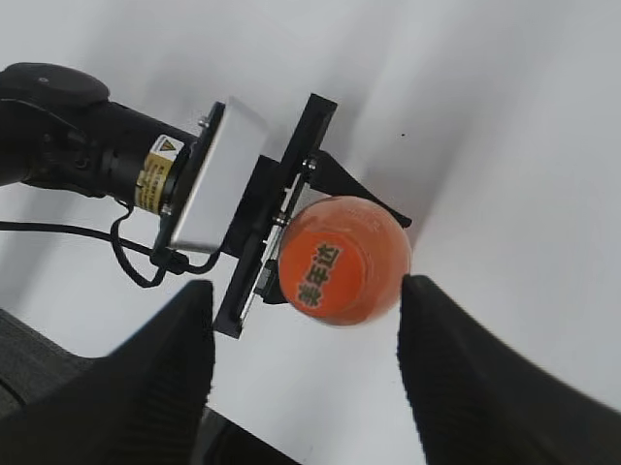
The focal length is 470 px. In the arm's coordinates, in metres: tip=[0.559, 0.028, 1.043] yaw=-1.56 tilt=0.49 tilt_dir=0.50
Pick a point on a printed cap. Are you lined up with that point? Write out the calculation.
Printed cap: pixel (320, 264)
Spot straight below the gripper: (333, 292)
Gap right in the image: about -0.005 m
Gap up in the image: about 0.009 m
Image right, in the arm's axes = (cos(yaw), sin(yaw)) = (cos(-1.56), sin(-1.56)) = (0.011, -1.000)
Image up, in the arm's axes = (-sin(yaw), cos(yaw)) = (1.000, 0.011)
Move = gap right * image right + gap up * image up = -0.005 * (0.011, -1.000) + 0.009 * (1.000, 0.011) = (0.009, 0.005) m
Target = tip + move = (0.559, 0.028) + (0.009, 0.005) = (0.568, 0.033) m
Distance to move = sqrt(0.009^2 + 0.005^2) = 0.010 m
Lined up (within 0.02 m)? 0.010 < 0.02, so yes
